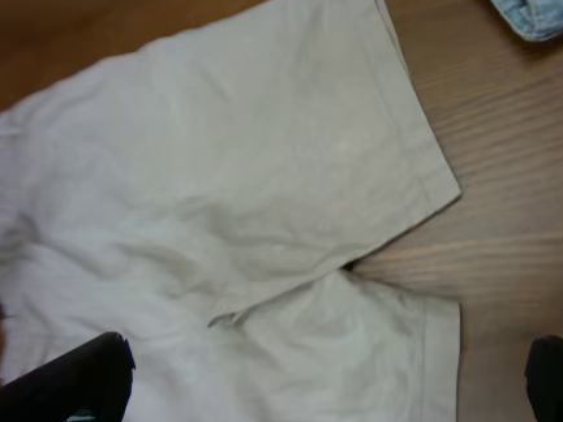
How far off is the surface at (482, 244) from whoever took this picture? 12.9 inches
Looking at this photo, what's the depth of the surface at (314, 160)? 16.0 inches
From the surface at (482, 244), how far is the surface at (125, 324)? 15.0 inches
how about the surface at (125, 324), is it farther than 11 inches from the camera Yes
